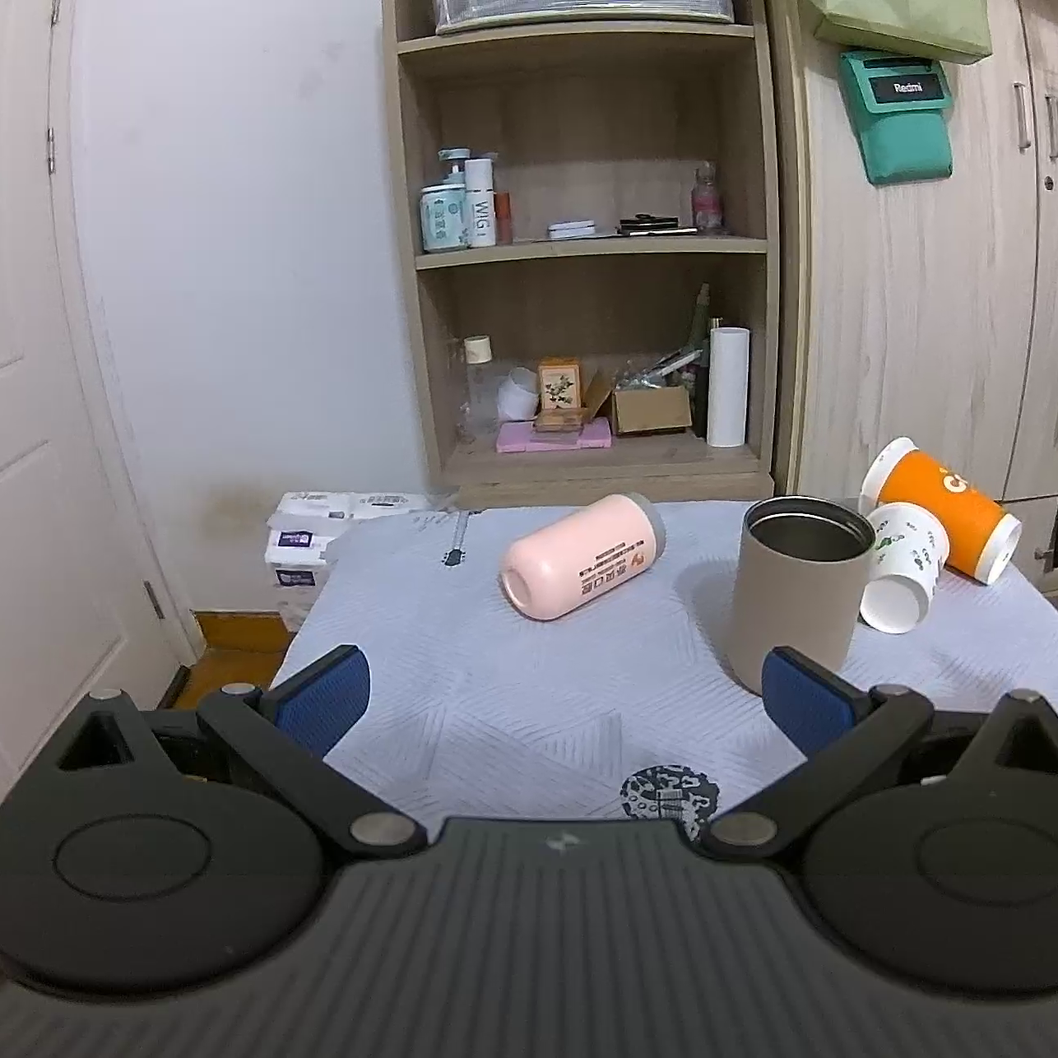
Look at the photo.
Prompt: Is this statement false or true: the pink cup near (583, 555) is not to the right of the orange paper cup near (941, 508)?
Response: true

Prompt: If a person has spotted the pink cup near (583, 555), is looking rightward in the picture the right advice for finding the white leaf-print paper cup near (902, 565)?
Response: yes

